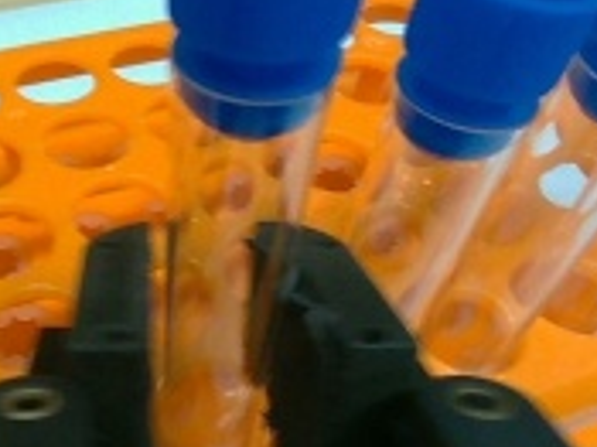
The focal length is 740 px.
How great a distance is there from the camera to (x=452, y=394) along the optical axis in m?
0.074

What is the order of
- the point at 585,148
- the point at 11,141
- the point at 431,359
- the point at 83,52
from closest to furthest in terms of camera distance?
the point at 585,148, the point at 431,359, the point at 11,141, the point at 83,52

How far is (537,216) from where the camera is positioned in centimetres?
10.4

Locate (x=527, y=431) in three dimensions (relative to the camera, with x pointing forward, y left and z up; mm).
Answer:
(70, -20, -19)

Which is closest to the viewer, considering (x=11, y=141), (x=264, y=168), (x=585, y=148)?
(x=264, y=168)

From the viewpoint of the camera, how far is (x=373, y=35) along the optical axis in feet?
0.643

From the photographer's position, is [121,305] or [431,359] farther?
[431,359]

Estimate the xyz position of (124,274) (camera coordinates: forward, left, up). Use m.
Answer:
(0.086, 0.021, -0.006)

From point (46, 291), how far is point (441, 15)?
0.259 ft

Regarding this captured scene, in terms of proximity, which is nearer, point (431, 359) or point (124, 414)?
point (124, 414)

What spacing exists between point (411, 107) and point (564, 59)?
14 mm

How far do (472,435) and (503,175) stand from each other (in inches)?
1.29

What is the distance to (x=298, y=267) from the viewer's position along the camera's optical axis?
0.288ft

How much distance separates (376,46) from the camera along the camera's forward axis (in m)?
0.192

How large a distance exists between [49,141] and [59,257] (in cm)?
3.4

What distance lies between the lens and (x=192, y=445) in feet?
0.297

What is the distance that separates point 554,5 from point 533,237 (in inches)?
1.71

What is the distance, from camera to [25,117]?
0.150m

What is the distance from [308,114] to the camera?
0.214 ft

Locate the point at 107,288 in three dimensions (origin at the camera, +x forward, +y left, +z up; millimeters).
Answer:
(84, 22, -8)

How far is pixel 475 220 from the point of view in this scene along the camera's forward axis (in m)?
0.094

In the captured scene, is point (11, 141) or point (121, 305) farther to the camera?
point (11, 141)

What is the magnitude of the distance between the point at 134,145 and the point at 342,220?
1.79 inches
